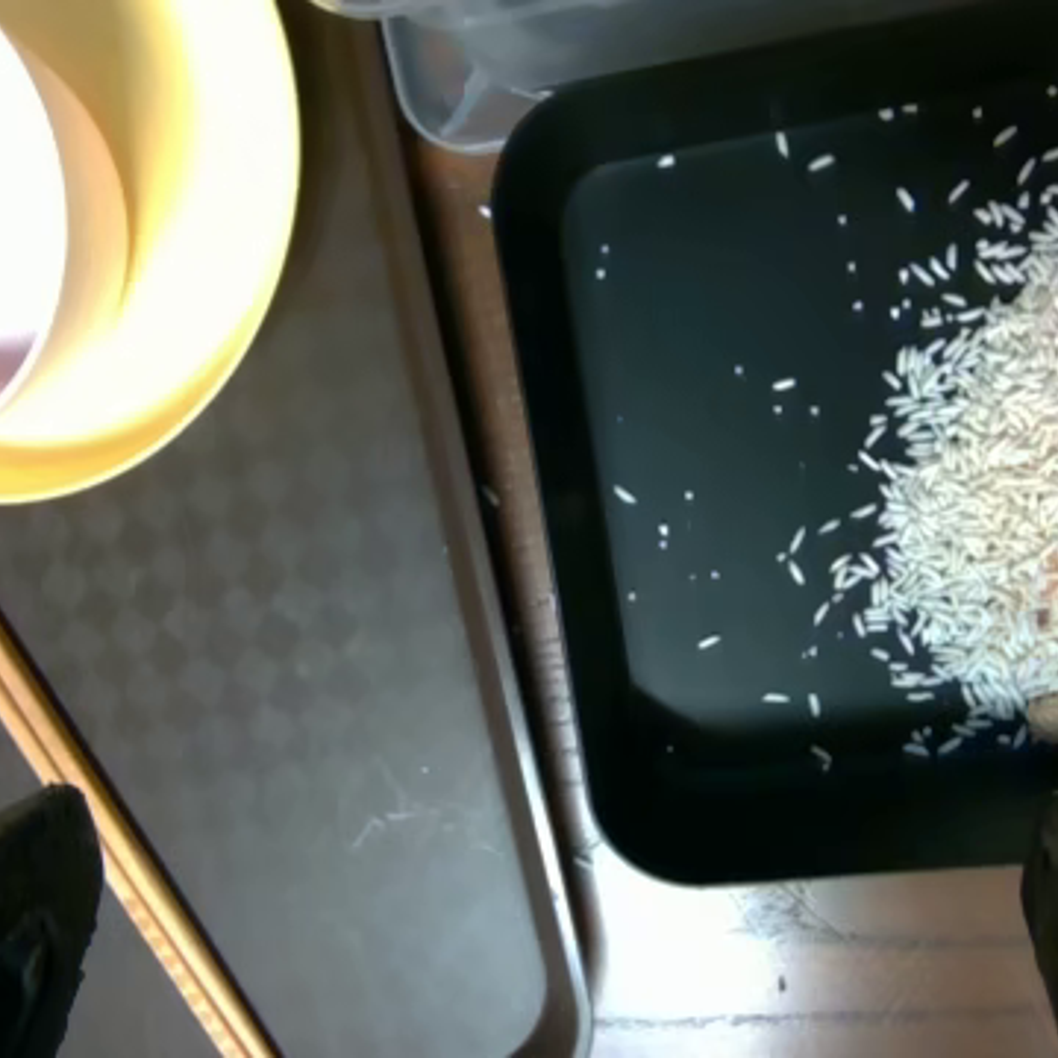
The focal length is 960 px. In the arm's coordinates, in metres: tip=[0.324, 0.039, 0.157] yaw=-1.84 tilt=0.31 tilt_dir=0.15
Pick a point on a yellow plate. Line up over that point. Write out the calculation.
Yellow plate: pixel (177, 63)
Where the gripper would land: (632, 565)
Offset right in the image ~ -0.120 m
Offset up in the image ~ 0.132 m
Image right, in the arm's axes = (cos(yaw), sin(yaw)) = (cos(-1.84), sin(-1.84)) = (-0.266, -0.964)
Image up, in the arm's axes = (-sin(yaw), cos(yaw)) = (0.964, -0.266)
Move = offset right * image right + offset up * image up = -0.120 * (-0.266, -0.964) + 0.132 * (0.964, -0.266) = (0.159, 0.081) m
Target = tip + move = (0.324, 0.039) + (0.159, 0.081) = (0.483, 0.120) m
Distance to move = sqrt(0.159**2 + 0.081**2) = 0.178 m
Already lined up (within 0.02 m)? 0.178 >= 0.02, so no
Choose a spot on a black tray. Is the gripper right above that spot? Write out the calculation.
Black tray: pixel (724, 292)
Where the gripper would land: (632, 565)
Offset right in the image ~ 0.023 m
Offset up in the image ~ 0.073 m
Image right, in the arm's axes = (cos(yaw), sin(yaw)) = (cos(-1.84), sin(-1.84)) = (-0.266, -0.964)
Image up, in the arm's axes = (-sin(yaw), cos(yaw)) = (0.964, -0.266)
Move = offset right * image right + offset up * image up = 0.023 * (-0.266, -0.964) + 0.073 * (0.964, -0.266) = (0.064, -0.042) m
Target = tip + move = (0.324, 0.039) + (0.064, -0.042) = (0.388, -0.003) m
Distance to move = sqrt(0.064**2 + (-0.042)**2) = 0.077 m
Lined up (within 0.02 m)? 0.077 >= 0.02, so no
